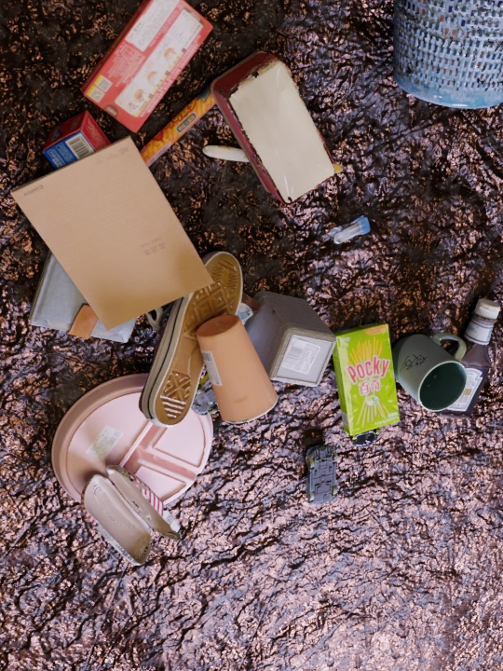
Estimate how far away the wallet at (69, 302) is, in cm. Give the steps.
Edge pixels: (36, 292), (135, 321)
Real size across the line of sight ≈ 12.9 cm
Apparent size = √((135 - 36)² + (321 - 292)²) = 103 px
Focal length ≈ 850 px
Distance from the camera = focal length × real size / apparent size = 850 × 12.9 / 103 = 106.5 cm
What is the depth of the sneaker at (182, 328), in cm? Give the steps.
Edge pixels: (229, 252), (150, 419)
Real size across the line of sight ≈ 24.1 cm
Apparent size = √((229 - 150)² + (419 - 252)²) = 185 px
Distance from the camera = focal length × real size / apparent size = 850 × 24.1 / 185 = 110.7 cm
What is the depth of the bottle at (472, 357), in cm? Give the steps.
Edge pixels: (489, 298), (461, 414)
Real size across the line of sight ≈ 18.7 cm
Apparent size = √((489 - 461)² + (414 - 298)²) = 119 px
Distance from the camera = focal length × real size / apparent size = 850 × 18.7 / 119 = 133.6 cm
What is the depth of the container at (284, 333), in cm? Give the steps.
Edge pixels: (288, 296), (289, 383)
Real size across the line of sight ≈ 11.9 cm
Apparent size = √((289 - 288)² + (383 - 296)²) = 87 px
Distance from the camera = focal length × real size / apparent size = 850 × 11.9 / 87 = 116.3 cm
